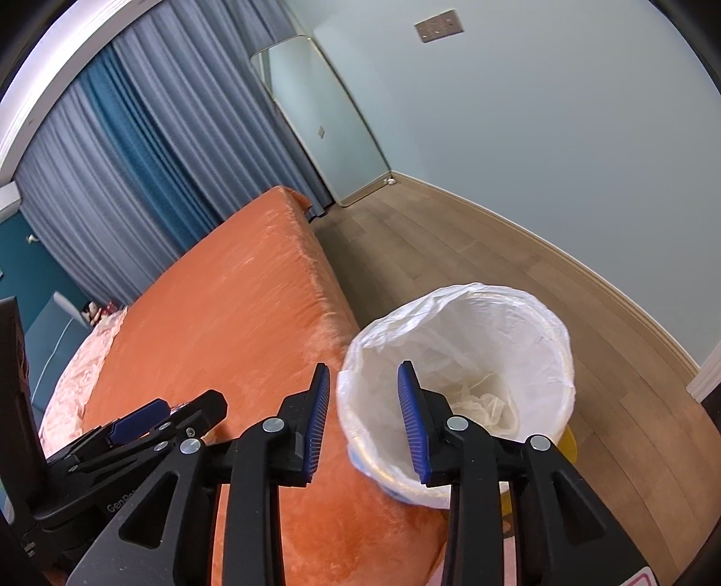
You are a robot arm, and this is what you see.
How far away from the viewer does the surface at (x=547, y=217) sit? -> Approx. 83.2 cm
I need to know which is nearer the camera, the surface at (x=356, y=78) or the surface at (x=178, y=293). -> The surface at (x=178, y=293)
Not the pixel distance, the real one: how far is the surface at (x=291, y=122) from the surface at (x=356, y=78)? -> Approx. 58.3 cm
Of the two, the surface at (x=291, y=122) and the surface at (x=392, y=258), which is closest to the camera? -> The surface at (x=392, y=258)
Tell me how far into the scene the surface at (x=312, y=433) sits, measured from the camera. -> Approx. 8.3 cm
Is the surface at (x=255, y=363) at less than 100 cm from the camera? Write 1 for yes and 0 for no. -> 1
